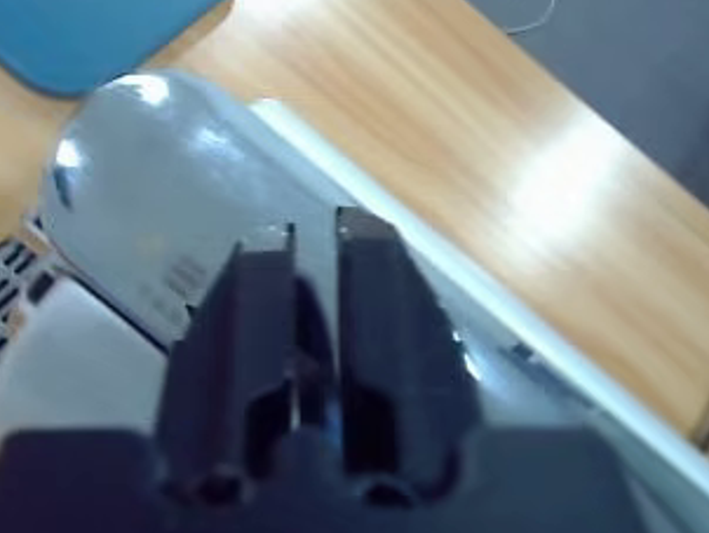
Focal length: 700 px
### Estimate the distance from the camera to the spot at pixel (78,381).
11.9 cm

### Length of the straight line joining the spot at pixel (78,381) and the spot at pixel (705,520)?
12.6 cm

### Would the spot at pixel (29,15) be more than 70 cm from the camera in this shot? (Y/N)
N

### How far does the spot at pixel (69,325) lie from the point of view of this shot?
11.8 cm

### Can you tell how far the spot at pixel (620,48) is from the camera?
174.8 cm

